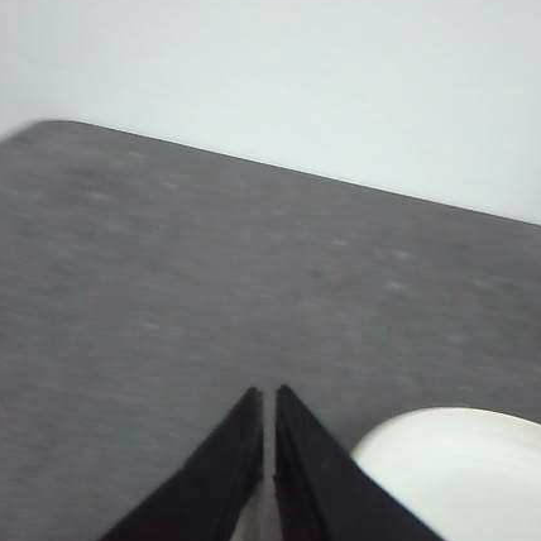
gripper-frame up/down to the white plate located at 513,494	159 millimetres down.
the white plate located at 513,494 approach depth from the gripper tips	149 millimetres.
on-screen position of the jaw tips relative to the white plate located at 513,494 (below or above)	Above.
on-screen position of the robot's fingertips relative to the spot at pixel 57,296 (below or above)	Below.
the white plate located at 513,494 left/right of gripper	Right.
